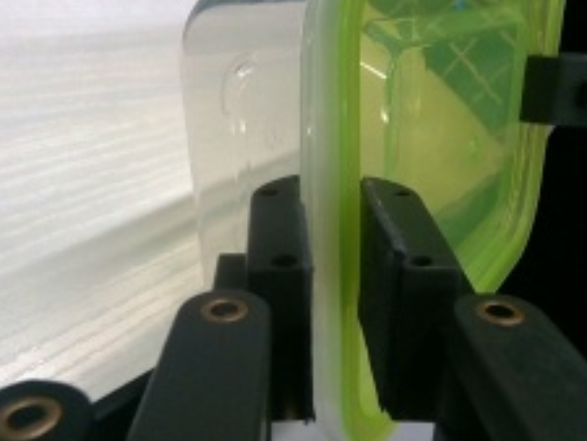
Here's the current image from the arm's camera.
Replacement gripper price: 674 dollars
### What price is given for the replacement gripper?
The replacement gripper is priced at 674 dollars.

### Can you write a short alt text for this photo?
Close-up of black gripper jaws pinching a see-through plastic container with a lime-green rim.

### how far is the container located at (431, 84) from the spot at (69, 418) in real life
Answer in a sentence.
The spot at (69, 418) and the container located at (431, 84) sit about 17.0 cm from each other.

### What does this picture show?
A black robotic gripper is closed around the edge of a clear plastic container with a bright green part, with a pale, streaky surface on the left.

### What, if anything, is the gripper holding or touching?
It is gripping the rim of a clear and green plastic container.

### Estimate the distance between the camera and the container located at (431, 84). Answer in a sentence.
The camera is separated from the container located at (431, 84) by 19.7 cm.

